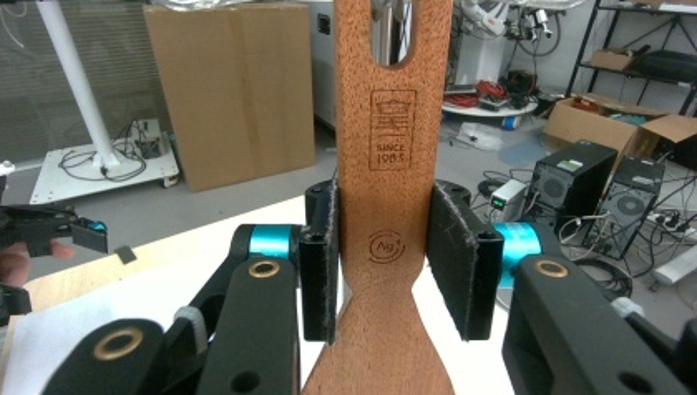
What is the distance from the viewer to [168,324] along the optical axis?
18.48 inches

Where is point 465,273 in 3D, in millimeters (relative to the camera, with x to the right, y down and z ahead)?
(25, 16, 76)

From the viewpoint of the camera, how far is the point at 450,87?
296.0cm

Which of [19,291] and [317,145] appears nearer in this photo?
[19,291]

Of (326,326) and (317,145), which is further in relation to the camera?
(317,145)

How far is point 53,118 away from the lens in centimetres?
215.9

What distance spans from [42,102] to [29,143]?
28.0cm

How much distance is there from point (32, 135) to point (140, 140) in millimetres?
705

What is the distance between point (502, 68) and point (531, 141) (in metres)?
0.903

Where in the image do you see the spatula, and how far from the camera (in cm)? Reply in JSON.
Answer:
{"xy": [394, 204], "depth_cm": 9.3}

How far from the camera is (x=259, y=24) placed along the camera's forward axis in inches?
66.79

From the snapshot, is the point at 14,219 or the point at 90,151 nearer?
the point at 14,219

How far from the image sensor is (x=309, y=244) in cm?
7.3

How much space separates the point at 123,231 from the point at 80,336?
55.08 inches

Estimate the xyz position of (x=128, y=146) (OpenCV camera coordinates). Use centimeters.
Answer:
(-135.2, -31.1, 219.8)

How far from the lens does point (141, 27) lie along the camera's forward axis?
7.029ft

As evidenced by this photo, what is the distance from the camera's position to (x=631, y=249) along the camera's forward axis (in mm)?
1581

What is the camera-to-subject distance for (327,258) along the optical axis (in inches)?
2.89
